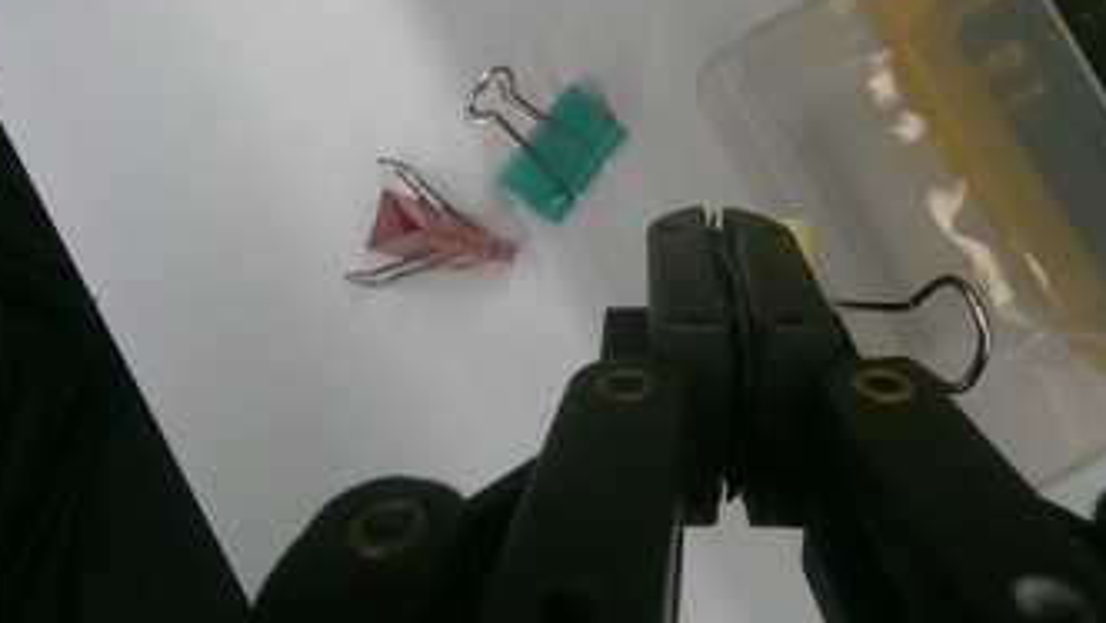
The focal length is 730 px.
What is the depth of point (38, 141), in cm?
26.3
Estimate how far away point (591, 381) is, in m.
0.075
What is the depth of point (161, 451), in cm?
32.9
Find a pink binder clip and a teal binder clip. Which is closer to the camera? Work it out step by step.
Pink binder clip: pixel (428, 231), depth ≈ 21.4 cm
Teal binder clip: pixel (551, 168), depth ≈ 24.9 cm
Compare the depths: 21.4 < 24.9
Answer: pink binder clip
